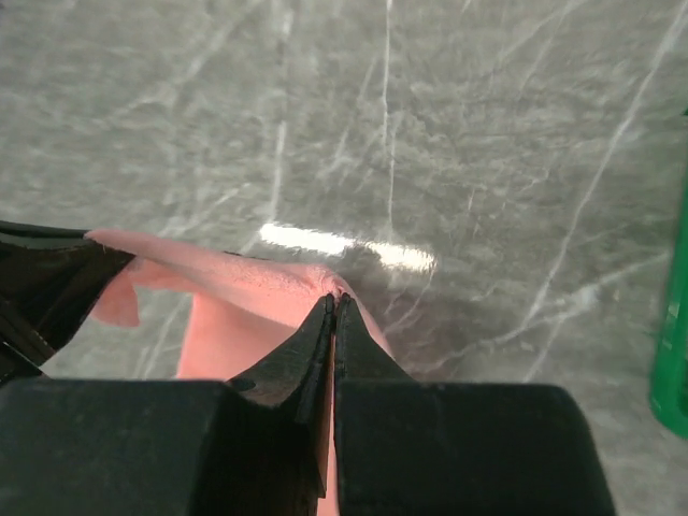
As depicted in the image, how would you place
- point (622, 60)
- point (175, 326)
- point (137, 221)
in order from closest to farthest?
point (622, 60) < point (175, 326) < point (137, 221)

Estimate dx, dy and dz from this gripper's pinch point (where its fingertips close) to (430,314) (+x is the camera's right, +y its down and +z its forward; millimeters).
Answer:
(67, 27, 183)

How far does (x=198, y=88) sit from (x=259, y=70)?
0.07 m

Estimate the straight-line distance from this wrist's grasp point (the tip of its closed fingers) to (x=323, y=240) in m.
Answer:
0.22

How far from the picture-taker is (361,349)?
0.10m

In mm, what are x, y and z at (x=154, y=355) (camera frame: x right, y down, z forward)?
(-197, 99, 418)

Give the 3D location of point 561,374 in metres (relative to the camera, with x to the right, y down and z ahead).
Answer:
(0.149, 0.084, 0.299)

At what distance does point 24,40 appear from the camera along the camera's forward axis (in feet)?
1.72

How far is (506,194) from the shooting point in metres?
0.32

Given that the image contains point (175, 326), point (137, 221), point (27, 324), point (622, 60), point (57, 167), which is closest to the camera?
point (27, 324)

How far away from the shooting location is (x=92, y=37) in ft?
1.59

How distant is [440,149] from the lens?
34.0cm

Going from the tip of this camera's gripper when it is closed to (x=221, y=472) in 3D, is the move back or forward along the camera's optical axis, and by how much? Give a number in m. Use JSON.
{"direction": "back", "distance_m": 0.115}

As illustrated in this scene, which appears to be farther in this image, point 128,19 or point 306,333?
point 128,19

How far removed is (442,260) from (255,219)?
17.5 cm

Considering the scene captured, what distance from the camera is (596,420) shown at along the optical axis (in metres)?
0.29

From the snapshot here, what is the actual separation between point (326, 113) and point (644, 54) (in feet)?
0.80

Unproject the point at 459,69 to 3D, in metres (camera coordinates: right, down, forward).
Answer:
(0.087, -0.151, 0.341)

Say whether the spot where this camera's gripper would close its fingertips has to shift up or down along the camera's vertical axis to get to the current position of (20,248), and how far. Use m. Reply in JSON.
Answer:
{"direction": "up", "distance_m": 0.022}

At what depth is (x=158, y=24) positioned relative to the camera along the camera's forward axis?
45.2 cm

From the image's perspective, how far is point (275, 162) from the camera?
0.39 metres

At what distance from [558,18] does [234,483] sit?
38.4 centimetres

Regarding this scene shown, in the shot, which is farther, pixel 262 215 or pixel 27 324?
pixel 262 215

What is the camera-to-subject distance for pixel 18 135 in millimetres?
513

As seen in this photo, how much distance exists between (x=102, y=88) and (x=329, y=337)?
0.50 metres

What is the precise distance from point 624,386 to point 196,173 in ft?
1.32
